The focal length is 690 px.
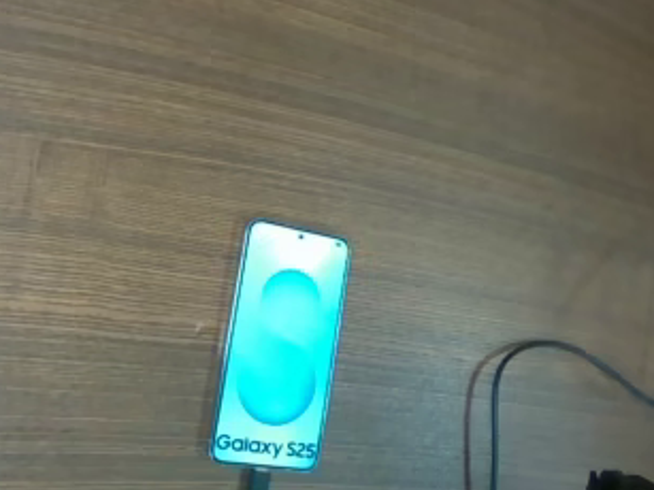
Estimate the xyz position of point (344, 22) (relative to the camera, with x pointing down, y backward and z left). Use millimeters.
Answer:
(-147, -463, -10)

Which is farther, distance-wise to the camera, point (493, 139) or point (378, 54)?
point (493, 139)

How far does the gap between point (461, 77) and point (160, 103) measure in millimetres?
221

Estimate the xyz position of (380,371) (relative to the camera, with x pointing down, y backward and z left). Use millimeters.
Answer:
(84, -457, -34)

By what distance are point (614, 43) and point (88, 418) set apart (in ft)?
1.613

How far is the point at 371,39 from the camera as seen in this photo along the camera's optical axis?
471mm

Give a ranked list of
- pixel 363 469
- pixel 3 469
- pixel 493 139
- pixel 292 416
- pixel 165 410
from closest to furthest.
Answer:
pixel 3 469, pixel 165 410, pixel 292 416, pixel 363 469, pixel 493 139

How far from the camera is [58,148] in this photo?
374mm

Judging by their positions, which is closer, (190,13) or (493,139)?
(190,13)

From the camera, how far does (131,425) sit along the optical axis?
1.250 ft

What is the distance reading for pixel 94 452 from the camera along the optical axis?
37.1 centimetres

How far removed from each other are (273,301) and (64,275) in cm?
12.2

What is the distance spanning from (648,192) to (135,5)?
42.9cm

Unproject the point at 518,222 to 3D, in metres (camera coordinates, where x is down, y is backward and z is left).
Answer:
(-0.016, -0.518, -0.140)

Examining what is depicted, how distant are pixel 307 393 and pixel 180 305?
3.75 inches

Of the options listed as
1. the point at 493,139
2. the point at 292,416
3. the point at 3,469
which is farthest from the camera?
the point at 493,139

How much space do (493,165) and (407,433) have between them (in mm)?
201

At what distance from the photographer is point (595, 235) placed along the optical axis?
1.814ft

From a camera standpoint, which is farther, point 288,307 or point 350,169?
point 350,169

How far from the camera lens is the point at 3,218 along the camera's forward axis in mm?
359

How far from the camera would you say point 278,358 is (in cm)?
41.5

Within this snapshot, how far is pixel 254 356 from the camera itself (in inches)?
16.11

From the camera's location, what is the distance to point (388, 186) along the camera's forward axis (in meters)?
0.470
